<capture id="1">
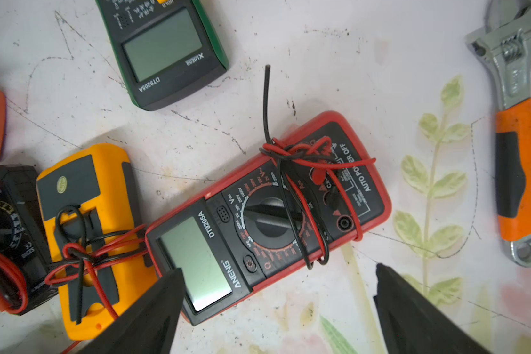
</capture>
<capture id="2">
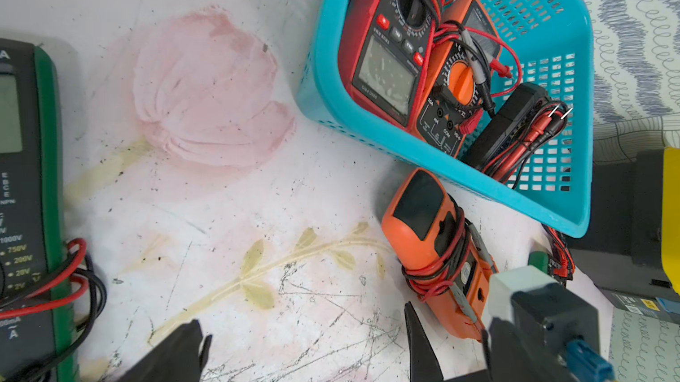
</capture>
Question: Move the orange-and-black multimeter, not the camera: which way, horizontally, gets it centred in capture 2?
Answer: Left

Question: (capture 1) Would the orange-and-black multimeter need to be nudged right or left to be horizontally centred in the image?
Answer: Right

